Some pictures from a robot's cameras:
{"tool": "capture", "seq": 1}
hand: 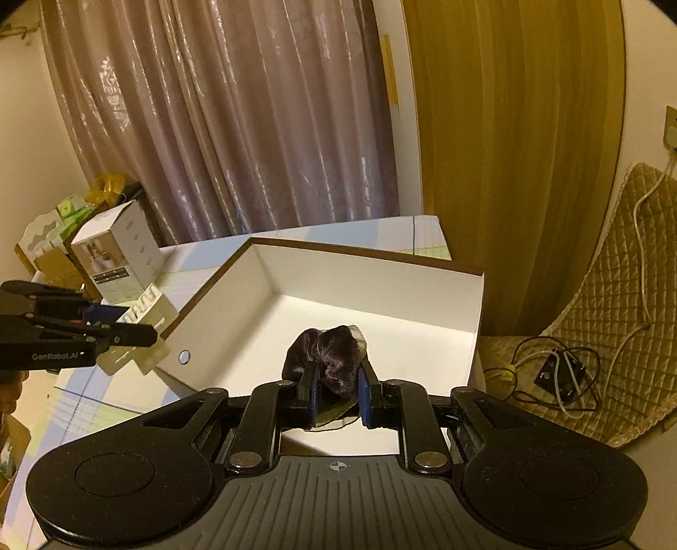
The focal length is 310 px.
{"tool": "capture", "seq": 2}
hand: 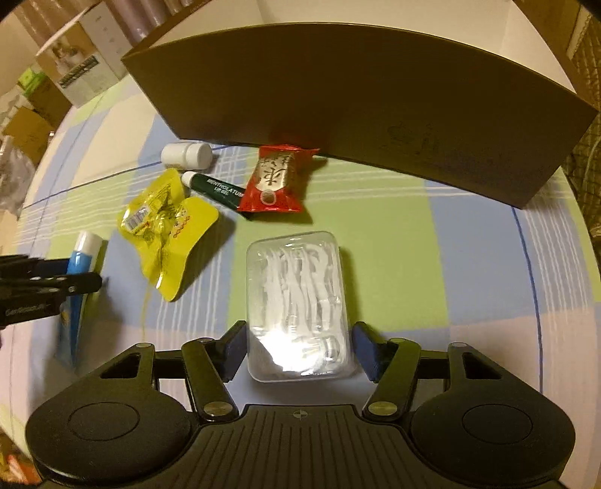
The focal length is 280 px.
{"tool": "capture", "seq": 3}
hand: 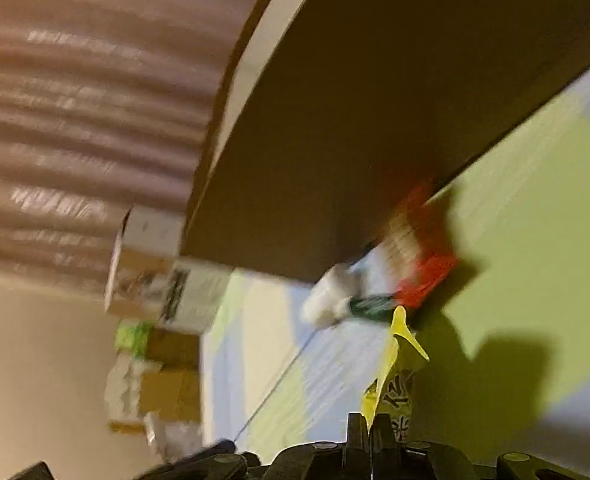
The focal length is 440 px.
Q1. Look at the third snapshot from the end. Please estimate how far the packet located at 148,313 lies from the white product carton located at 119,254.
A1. 43.2 centimeters.

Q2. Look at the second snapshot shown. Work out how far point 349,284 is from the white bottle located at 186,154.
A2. 17.9 centimeters.

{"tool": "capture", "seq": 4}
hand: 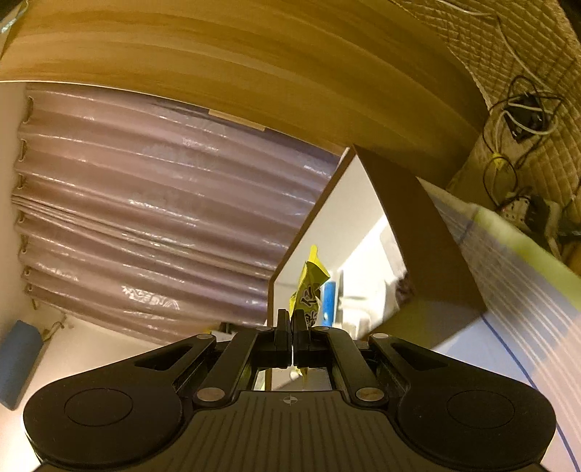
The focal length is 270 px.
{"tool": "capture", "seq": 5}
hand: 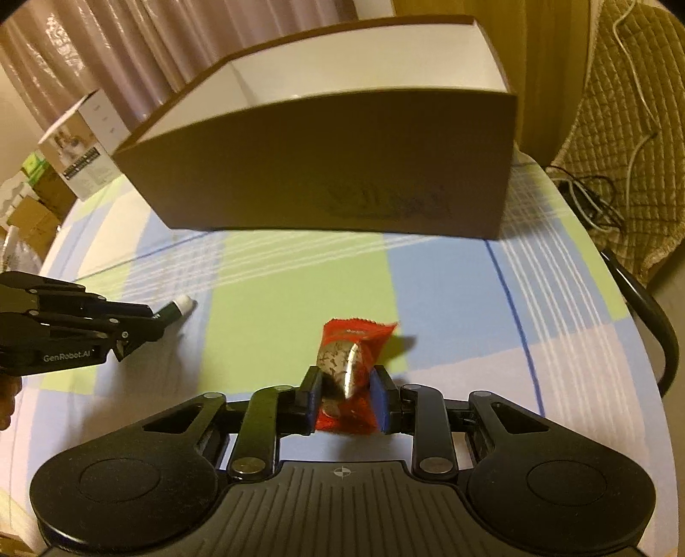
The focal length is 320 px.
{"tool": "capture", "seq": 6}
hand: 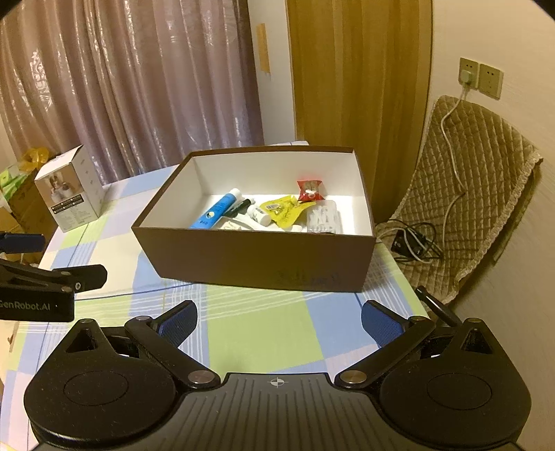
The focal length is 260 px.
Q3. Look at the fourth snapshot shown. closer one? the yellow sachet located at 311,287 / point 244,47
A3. The yellow sachet located at 311,287.

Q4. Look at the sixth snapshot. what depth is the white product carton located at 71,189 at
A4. 48.9 centimeters.

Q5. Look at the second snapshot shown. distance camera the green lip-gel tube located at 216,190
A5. 21.3 centimeters.

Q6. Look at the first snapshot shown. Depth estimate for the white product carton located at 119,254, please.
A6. 52.6 centimeters.

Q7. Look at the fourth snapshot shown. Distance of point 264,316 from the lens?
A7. 193.7 centimeters.

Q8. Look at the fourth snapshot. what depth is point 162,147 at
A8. 133.5 centimeters.

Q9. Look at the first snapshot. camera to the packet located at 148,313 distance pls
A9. 22.1 centimeters.

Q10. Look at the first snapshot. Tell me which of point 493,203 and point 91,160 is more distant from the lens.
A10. Point 91,160.

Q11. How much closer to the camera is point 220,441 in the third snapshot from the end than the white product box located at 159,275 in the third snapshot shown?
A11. 61.7 centimeters.

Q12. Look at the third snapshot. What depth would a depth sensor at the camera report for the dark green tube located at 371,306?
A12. 26.5 centimeters.

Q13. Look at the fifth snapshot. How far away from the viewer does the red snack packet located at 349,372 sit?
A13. 12.9 centimeters.

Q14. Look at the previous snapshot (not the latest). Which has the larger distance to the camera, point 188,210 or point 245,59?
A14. Point 245,59.

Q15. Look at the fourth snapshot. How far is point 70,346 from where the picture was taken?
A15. 166.2 centimeters.

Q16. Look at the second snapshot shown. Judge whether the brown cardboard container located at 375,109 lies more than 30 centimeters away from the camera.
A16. No.

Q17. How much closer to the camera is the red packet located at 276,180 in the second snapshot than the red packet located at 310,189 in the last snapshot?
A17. 29.1 centimeters.

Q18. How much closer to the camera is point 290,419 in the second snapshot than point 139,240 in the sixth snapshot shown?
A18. 30.3 centimeters.

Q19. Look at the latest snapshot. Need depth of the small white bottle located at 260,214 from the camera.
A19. 47.6 centimeters.

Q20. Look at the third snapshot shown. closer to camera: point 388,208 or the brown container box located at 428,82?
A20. The brown container box located at 428,82.

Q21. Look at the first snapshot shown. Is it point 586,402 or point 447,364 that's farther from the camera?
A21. Point 586,402.

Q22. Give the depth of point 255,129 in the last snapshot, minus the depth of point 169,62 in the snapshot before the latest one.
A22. 52.2 centimeters.

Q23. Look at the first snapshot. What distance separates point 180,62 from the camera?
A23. 101.7 centimeters.

